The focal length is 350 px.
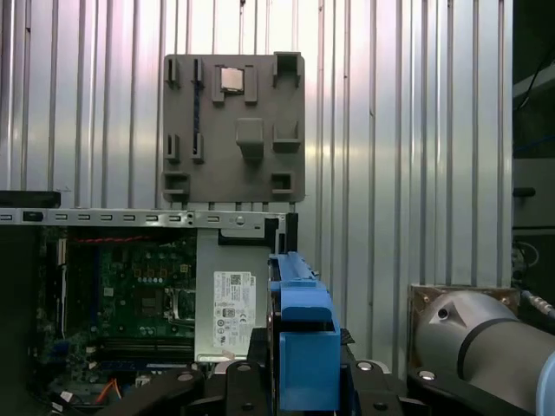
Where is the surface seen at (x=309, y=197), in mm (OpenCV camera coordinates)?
(50, -22, 514)

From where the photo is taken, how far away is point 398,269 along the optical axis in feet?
1.69

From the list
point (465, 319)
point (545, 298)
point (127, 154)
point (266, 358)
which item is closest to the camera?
point (266, 358)

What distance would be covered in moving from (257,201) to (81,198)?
0.853 ft

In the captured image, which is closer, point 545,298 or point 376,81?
point 376,81

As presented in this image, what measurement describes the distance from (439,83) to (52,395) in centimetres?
69.4

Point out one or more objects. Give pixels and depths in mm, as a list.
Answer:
- glossy blue plastic bracket (306, 334): 118 mm

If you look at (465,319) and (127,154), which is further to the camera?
(127,154)

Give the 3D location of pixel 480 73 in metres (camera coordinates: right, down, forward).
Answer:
(0.318, -0.215, 0.526)

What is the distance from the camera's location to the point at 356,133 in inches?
20.41

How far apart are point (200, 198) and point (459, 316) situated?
1.286 ft

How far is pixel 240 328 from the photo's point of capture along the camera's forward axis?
35.1 centimetres

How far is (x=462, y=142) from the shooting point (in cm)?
52.3

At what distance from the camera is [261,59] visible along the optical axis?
0.51 metres

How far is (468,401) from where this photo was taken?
0.10m

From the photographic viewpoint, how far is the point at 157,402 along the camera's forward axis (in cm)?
9.4

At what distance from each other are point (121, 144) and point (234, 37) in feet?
0.77

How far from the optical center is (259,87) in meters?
0.51
